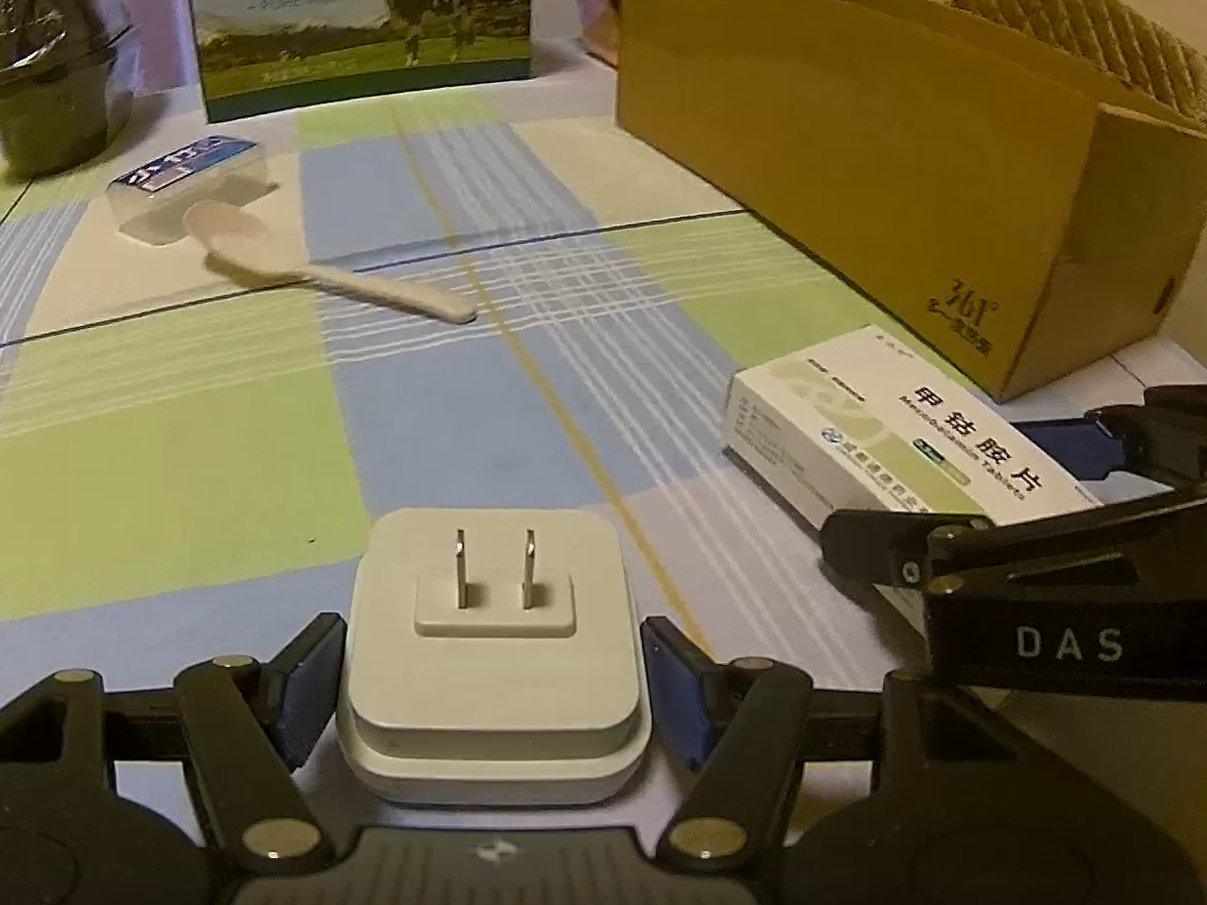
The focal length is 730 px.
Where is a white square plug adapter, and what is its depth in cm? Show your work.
Location: (496, 667)
Opposite edges: (346, 656), (641, 658)
Apparent span = sqrt((641 - 346)^2 + (658 - 656)^2) = 295 px
Actual span ≈ 5.6 cm
Distance = focal length * actual span / apparent span = 730 * 5.6 / 295 = 13.9 cm
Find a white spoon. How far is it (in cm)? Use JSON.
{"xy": [219, 226], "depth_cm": 32.6}
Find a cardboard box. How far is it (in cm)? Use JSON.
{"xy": [1022, 204], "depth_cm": 20.8}
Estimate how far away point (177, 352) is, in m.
0.280
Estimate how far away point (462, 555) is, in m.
0.135
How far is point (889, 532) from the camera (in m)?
0.158
